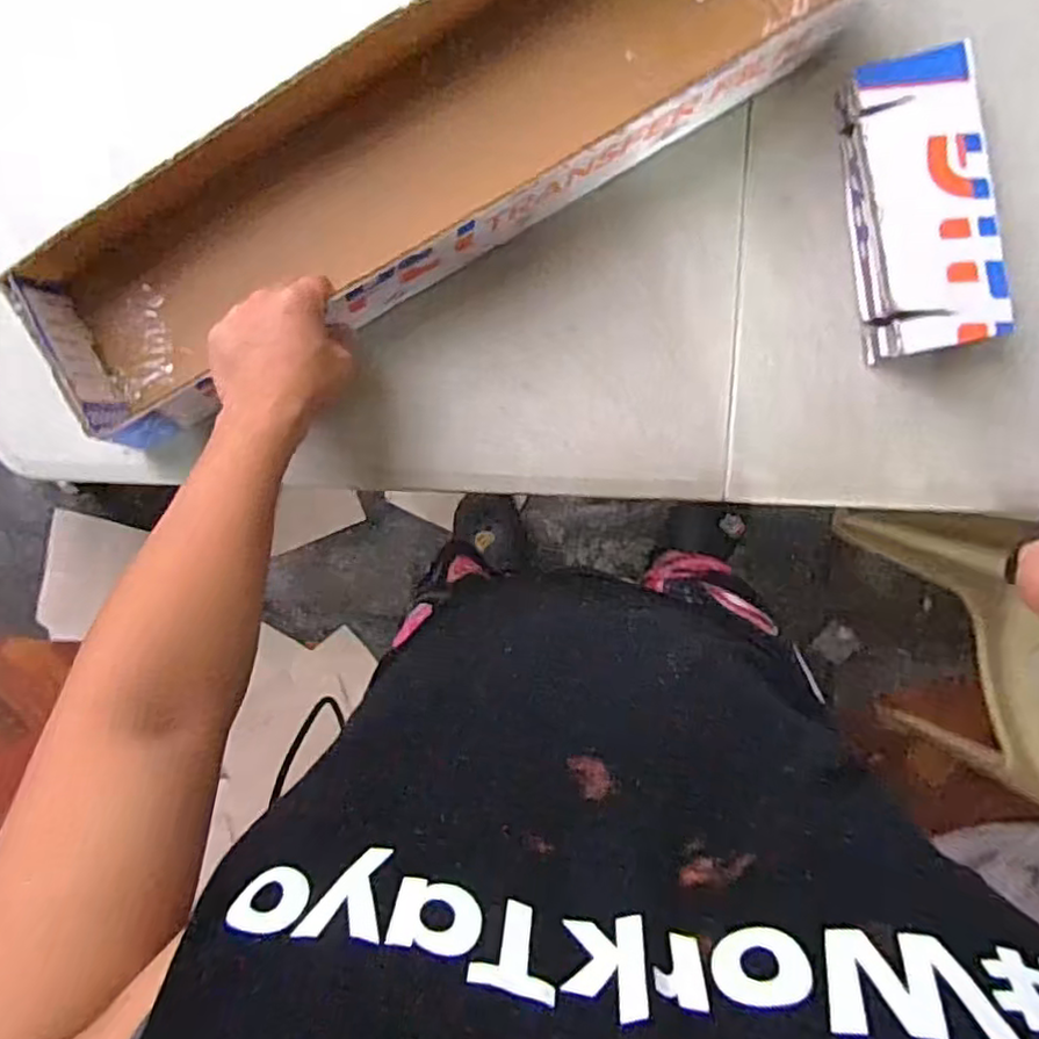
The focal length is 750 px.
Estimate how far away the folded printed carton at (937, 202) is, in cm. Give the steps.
Edge pixels: (897, 57), (941, 351)
True size ≈ 21.0 cm
Apparent size = √((941 - 897)² + (351 - 57)²) = 297 px
Depth = focal length · true size / apparent size = 750 · 21.0 / 297 = 53.0 cm
